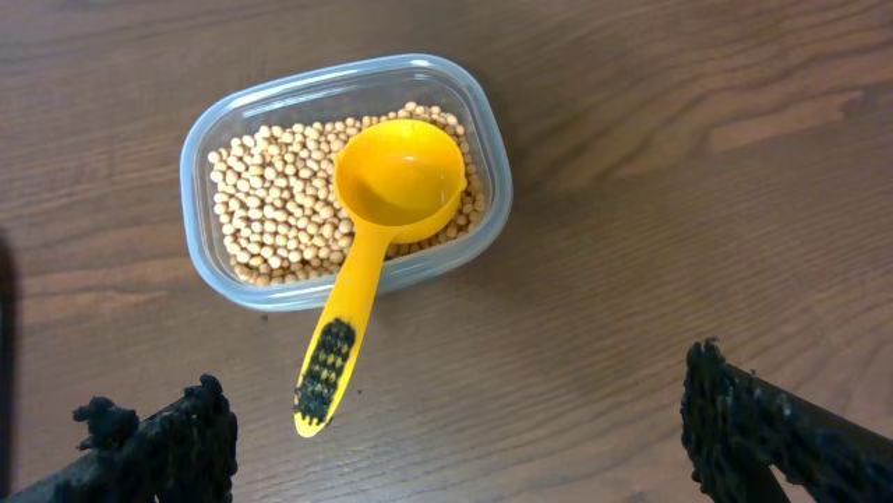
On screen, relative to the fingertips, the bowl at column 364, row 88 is higher.
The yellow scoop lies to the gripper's left.
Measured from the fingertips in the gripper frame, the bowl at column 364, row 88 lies 4 cm left, 5 cm up and 19 cm forward.
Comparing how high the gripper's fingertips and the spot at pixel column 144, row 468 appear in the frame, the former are higher.
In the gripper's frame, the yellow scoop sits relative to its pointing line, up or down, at 1 cm up.
